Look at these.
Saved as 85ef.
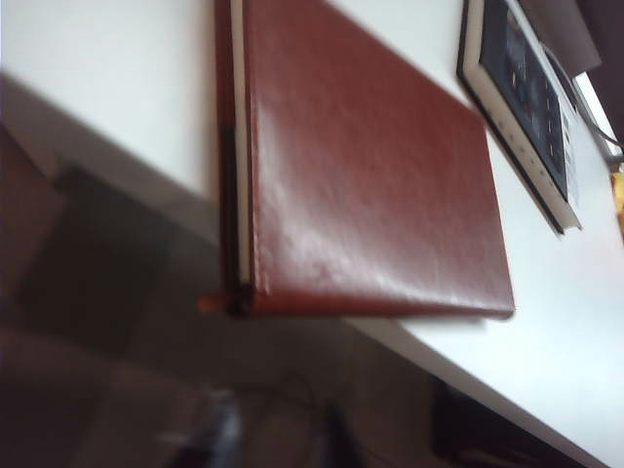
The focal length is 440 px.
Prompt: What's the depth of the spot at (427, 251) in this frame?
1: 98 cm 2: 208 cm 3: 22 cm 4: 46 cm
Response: 3

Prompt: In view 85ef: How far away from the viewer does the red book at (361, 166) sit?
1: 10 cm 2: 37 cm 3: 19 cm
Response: 3

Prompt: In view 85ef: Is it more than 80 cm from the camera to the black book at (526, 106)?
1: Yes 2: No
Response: 2

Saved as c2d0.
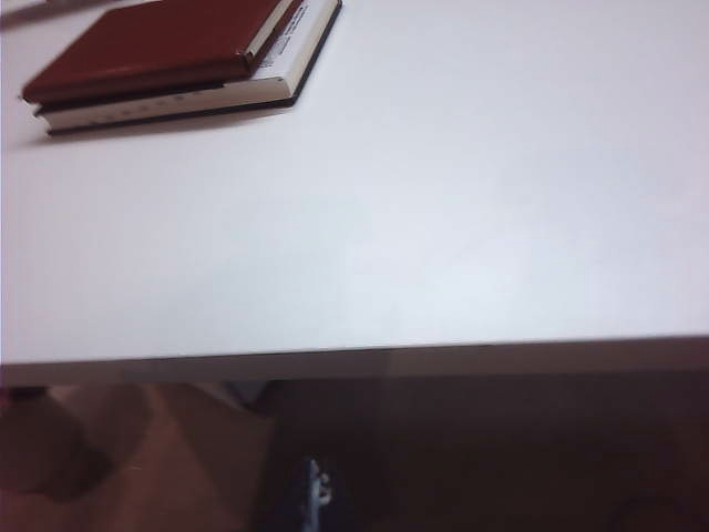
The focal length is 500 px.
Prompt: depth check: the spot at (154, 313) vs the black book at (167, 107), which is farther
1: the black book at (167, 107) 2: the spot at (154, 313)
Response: 1

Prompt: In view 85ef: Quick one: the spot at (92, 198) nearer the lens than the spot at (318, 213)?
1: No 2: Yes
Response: 1

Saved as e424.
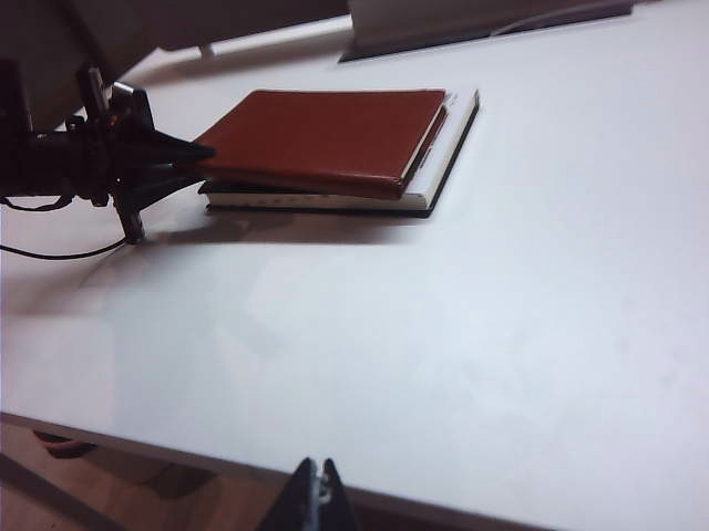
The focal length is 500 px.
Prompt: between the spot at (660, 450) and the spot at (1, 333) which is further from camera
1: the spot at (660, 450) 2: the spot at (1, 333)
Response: 2

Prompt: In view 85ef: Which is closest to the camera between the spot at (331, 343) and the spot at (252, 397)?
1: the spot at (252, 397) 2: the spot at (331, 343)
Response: 1

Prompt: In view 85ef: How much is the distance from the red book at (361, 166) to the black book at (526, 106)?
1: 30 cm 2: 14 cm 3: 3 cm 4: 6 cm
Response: 1

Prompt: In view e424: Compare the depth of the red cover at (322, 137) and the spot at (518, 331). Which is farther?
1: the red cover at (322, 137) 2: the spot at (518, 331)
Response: 1

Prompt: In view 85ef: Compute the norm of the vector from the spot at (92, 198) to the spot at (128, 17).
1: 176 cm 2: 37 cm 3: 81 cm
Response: 3

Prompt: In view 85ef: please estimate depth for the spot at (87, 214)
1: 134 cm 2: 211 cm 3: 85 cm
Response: 3

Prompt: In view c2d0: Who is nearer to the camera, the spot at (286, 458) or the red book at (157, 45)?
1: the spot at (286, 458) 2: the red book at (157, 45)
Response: 2

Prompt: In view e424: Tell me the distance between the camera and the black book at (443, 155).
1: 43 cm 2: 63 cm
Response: 1

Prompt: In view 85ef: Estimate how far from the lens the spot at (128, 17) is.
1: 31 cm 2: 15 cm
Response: 2

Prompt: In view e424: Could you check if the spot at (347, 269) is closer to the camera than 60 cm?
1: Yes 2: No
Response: 1

